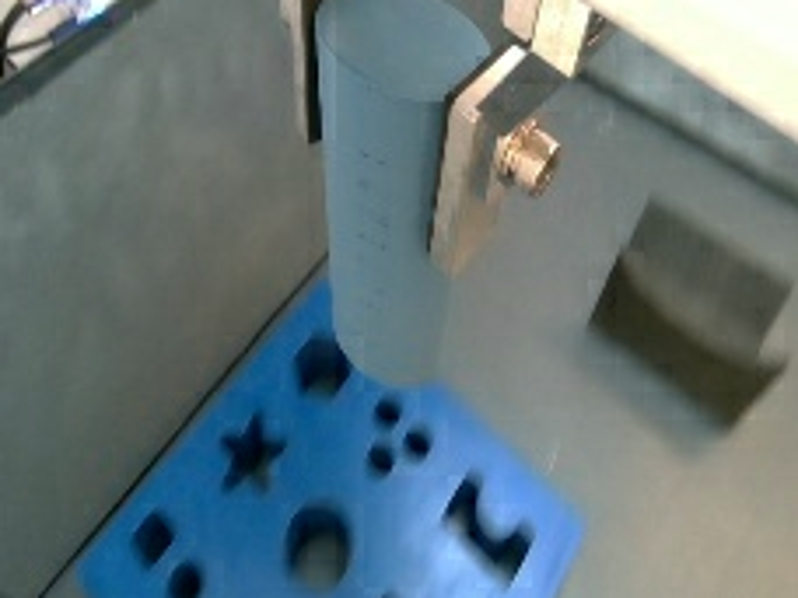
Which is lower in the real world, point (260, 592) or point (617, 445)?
Point (617, 445).
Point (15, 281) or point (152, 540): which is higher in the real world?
Point (15, 281).
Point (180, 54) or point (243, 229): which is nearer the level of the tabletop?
Point (243, 229).
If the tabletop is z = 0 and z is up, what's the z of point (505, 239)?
Approx. 0.0 centimetres.
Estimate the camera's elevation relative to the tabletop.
Approx. 39.3 centimetres.
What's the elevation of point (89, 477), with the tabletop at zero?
Approx. 1.7 centimetres.
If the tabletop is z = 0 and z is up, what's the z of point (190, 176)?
Approx. 8.2 centimetres.
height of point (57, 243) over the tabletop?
Approx. 9.9 centimetres.
